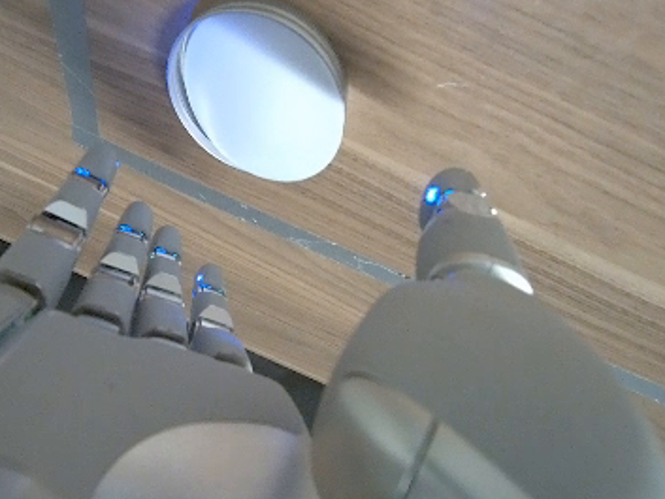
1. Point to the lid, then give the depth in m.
x=257, y=89, 0.178 m
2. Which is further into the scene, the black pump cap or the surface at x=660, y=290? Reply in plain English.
I can't tell, because I don't see any black pump cap.
